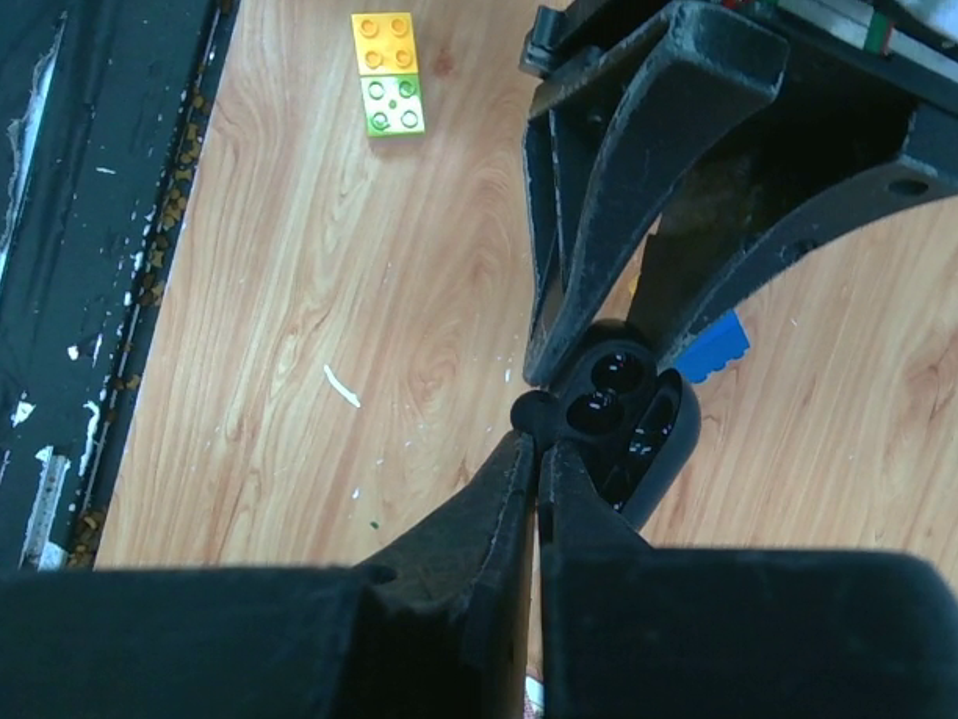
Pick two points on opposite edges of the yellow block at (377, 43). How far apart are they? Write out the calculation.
True size ≈ 3.2 cm
Endpoints: (355, 46), (414, 40)
Size in pixels = √((414 − 355)² + (46 − 40)²) = 59 px
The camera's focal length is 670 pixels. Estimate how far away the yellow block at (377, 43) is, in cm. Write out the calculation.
Distance = focal length × true size / size in pixels = 670 × 3.2 / 59 = 36.3 cm
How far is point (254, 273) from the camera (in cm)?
40.2
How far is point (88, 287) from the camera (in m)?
0.380
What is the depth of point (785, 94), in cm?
13.7
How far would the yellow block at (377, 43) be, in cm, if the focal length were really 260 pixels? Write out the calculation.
Distance = focal length × true size / size in pixels = 260 × 3.2 / 59 = 14.1 cm
